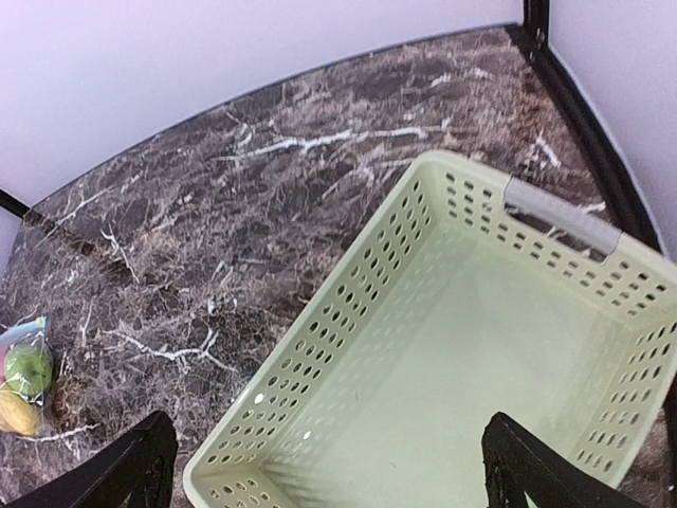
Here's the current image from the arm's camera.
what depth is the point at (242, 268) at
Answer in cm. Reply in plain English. The distance from the camera to the point at (242, 268) is 36.2 cm.
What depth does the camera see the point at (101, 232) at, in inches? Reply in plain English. From where the picture was taken, the point at (101, 232) is about 19.6 in away.
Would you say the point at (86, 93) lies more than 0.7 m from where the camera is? nope
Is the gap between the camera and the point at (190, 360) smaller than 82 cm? yep
